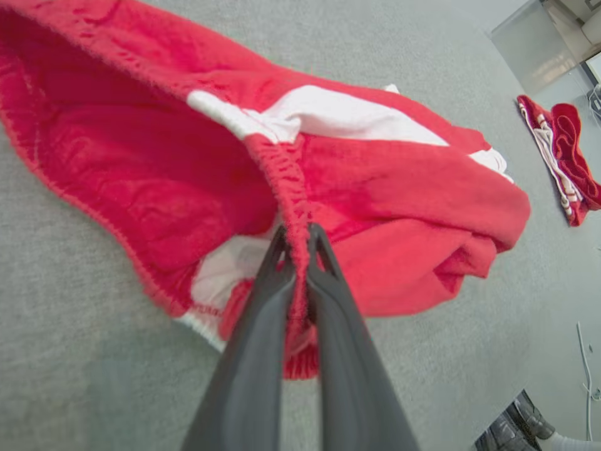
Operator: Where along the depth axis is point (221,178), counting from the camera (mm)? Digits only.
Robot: 126
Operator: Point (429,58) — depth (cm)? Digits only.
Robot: 32.5
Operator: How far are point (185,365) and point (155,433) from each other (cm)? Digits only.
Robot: 2.5
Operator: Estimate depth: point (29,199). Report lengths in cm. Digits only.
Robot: 10.9
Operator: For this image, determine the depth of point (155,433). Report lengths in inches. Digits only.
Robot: 4.5
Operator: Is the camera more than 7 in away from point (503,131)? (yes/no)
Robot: Yes.
